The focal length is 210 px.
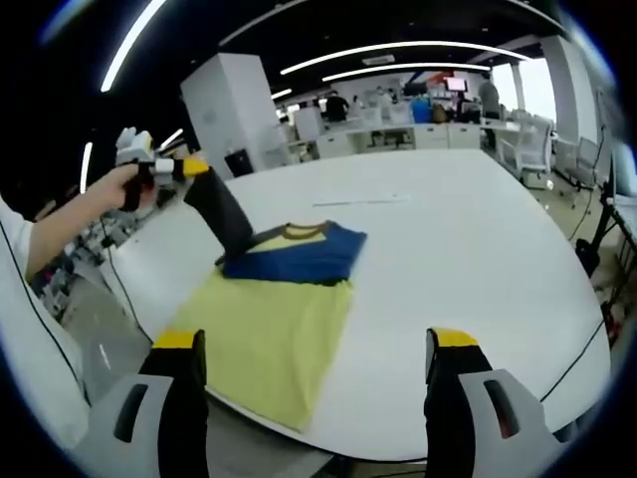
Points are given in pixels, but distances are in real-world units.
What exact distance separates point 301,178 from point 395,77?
8.122m

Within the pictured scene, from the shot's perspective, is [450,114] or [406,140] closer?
[450,114]

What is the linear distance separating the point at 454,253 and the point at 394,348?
21.6 centimetres

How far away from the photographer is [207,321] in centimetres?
35.4

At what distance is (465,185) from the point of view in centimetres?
52.3

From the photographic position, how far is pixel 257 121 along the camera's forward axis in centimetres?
280.7

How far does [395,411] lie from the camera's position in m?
0.162

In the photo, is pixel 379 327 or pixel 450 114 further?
pixel 450 114

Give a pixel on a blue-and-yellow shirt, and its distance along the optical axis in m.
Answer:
(299,254), 0.456 m

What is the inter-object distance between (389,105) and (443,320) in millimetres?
2466

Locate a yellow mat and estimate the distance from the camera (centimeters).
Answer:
[264,344], 28.8 centimeters

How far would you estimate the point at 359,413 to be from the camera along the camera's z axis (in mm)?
173

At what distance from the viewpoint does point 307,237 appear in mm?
506

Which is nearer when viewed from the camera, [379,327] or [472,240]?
[379,327]

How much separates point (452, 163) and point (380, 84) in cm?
794.1

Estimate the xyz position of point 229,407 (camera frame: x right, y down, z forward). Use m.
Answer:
(-0.122, 0.239, 0.212)

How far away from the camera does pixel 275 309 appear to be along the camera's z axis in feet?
1.134

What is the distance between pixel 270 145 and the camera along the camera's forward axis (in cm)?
280.4

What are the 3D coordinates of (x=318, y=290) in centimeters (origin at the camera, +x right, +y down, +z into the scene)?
(0.5, 8.6, 35.6)
